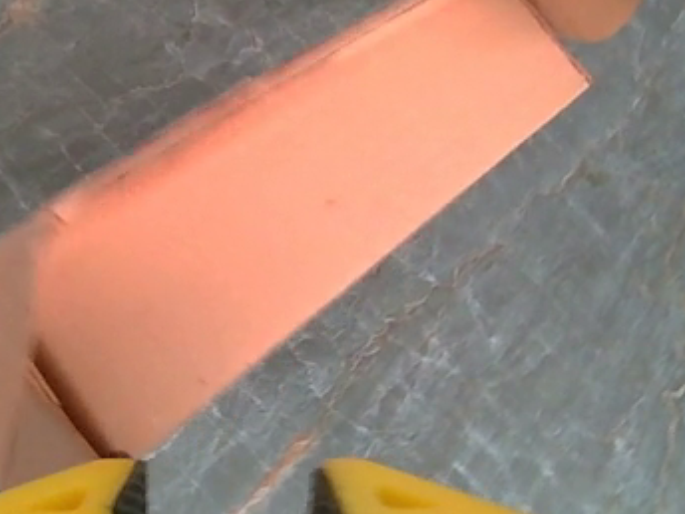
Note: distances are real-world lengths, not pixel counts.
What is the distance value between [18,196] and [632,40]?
30.3 cm

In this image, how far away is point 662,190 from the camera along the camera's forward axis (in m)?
0.37

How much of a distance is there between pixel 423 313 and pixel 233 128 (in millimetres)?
150

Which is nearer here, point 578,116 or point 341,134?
point 341,134

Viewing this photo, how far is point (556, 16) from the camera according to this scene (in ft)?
0.62

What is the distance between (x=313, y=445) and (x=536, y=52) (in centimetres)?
13.1

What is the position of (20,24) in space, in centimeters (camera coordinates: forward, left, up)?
(24.0, 10.5, 7.6)

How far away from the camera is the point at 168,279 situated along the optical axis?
137 mm

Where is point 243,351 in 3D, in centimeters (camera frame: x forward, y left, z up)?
(14.0, 1.8, -1.7)

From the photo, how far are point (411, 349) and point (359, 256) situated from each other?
12.7 cm

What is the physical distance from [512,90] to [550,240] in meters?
0.15

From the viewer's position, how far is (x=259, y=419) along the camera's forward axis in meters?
0.24

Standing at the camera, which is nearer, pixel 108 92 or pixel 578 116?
pixel 108 92

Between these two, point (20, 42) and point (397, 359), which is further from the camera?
point (397, 359)

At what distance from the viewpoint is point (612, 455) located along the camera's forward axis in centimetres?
30.0

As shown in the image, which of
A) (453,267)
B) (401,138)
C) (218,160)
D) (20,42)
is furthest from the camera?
(453,267)

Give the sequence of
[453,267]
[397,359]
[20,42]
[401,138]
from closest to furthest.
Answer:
[401,138]
[20,42]
[397,359]
[453,267]

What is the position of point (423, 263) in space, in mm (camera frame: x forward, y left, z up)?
(288, -28, -2)

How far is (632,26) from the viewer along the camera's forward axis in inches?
15.70

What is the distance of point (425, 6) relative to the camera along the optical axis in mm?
173

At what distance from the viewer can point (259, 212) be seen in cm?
14.4

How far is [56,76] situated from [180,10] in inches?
2.20

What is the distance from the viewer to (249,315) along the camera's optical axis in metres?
0.14
